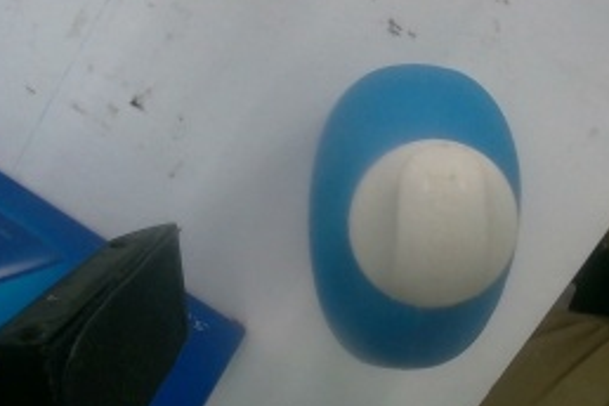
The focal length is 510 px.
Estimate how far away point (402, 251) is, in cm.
9.3
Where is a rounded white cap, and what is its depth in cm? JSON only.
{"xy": [426, 218], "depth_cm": 9.0}
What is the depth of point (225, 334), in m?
0.275
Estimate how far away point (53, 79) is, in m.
0.276
